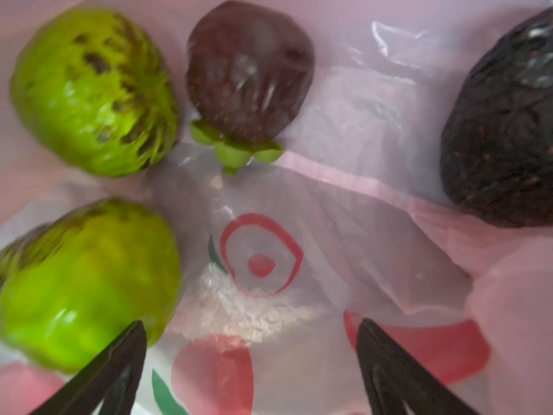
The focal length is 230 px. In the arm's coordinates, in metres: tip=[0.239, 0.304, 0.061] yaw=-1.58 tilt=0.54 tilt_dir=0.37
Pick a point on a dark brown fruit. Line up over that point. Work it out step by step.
Dark brown fruit: at (513, 131)
Where the gripper would land: (263, 293)
Error right in the image ≈ 0.093 m
Error up in the image ≈ 0.072 m
Image right, in the arm's axes = (cos(yaw), sin(yaw)) = (cos(-1.58), sin(-1.58)) = (-0.009, -1.000)
Image up, in the arm's axes = (-sin(yaw), cos(yaw)) = (1.000, -0.009)
Move = error right × image right + error up × image up = 0.093 × (-0.009, -1.000) + 0.072 × (1.000, -0.009) = (0.071, -0.094) m
Target = tip + move = (0.239, 0.304) + (0.071, -0.094) = (0.310, 0.210) m
Length of the move = √(0.071² + (-0.094)²) = 0.118 m
Lined up before the move (within 0.02 m)? 0.118 ≥ 0.02, so no
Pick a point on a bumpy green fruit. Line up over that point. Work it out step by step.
Bumpy green fruit: at (92, 95)
Where the gripper would land: (263, 293)
Error right in the image ≈ -0.064 m
Error up in the image ≈ 0.092 m
Image right, in the arm's axes = (cos(yaw), sin(yaw)) = (cos(-1.58), sin(-1.58)) = (-0.009, -1.000)
Image up, in the arm's axes = (-sin(yaw), cos(yaw)) = (1.000, -0.009)
Move = error right × image right + error up × image up = -0.064 × (-0.009, -1.000) + 0.092 × (1.000, -0.009) = (0.093, 0.063) m
Target = tip + move = (0.239, 0.304) + (0.093, 0.063) = (0.332, 0.367) m
Length of the move = √(0.093² + 0.063²) = 0.112 m
Lined up before the move (within 0.02 m)? 0.112 ≥ 0.02, so no
